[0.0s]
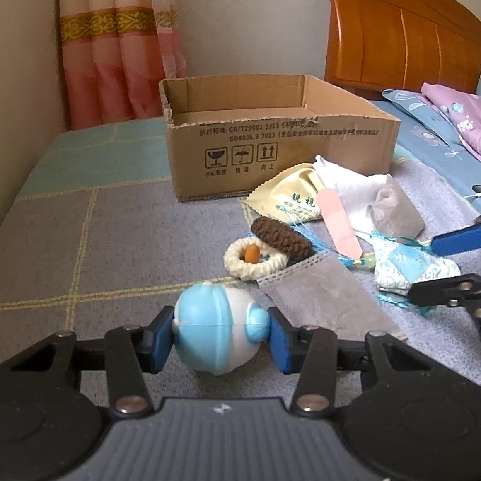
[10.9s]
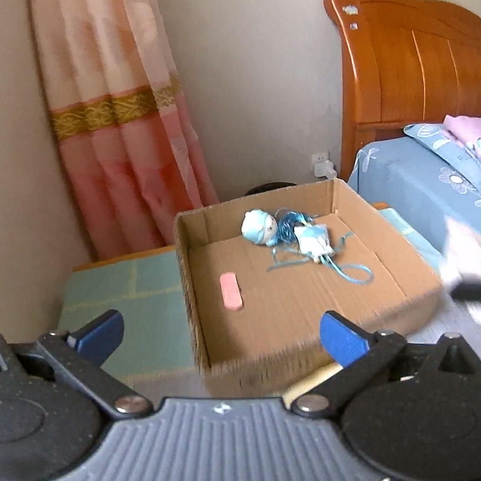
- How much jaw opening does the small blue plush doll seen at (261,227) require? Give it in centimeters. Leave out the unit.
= 4.7
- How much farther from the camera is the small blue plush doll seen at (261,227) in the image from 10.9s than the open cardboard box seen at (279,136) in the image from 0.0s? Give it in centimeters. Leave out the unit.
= 14.0
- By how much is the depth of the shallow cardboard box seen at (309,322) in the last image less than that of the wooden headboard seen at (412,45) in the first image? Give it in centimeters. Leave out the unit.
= 63.3
